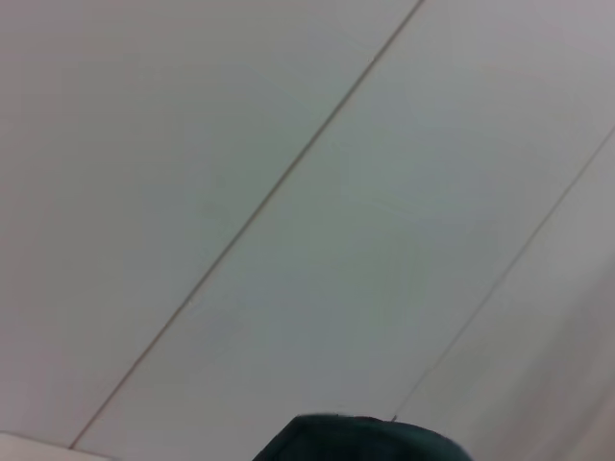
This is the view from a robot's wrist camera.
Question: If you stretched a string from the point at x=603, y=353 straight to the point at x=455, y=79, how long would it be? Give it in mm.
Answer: Roughly 738 mm.

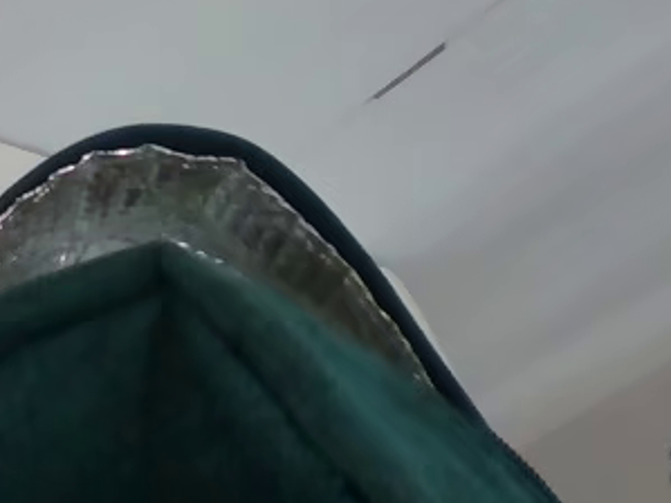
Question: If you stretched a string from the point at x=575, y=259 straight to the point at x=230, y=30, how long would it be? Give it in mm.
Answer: Roughly 577 mm.

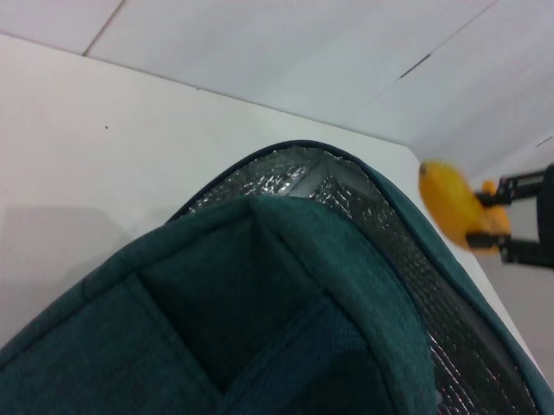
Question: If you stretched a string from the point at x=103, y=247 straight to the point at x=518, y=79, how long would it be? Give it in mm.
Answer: Roughly 709 mm.

